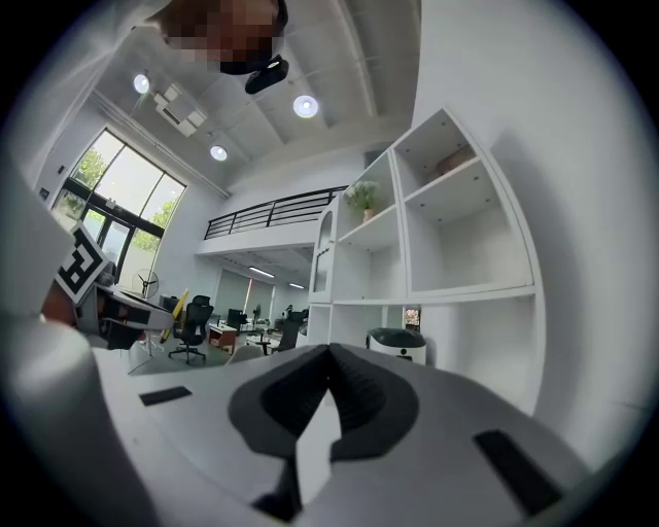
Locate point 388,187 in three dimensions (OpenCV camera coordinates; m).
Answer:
(0.311, -0.410, 0.752)

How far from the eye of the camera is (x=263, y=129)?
11.984ft

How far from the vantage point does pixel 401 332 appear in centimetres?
127.1

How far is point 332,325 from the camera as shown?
69.9 centimetres

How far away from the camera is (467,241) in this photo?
45.3 cm

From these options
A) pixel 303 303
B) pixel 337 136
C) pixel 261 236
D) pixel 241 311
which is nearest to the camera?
pixel 261 236

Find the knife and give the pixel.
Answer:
[177, 307]

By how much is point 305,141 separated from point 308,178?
1818 mm

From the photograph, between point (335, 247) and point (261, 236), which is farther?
point (261, 236)

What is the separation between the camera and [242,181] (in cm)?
459.1

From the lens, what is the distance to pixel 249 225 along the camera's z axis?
3707mm

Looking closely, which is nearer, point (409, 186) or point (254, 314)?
point (409, 186)

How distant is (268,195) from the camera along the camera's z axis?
3815mm

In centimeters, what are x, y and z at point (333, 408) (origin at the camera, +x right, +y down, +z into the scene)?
(1.2, 67.5, 57.2)

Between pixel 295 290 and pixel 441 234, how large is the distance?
697.8cm

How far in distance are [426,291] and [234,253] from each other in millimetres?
5232

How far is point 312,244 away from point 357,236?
215.7 centimetres

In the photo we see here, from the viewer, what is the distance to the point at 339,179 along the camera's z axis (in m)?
3.202
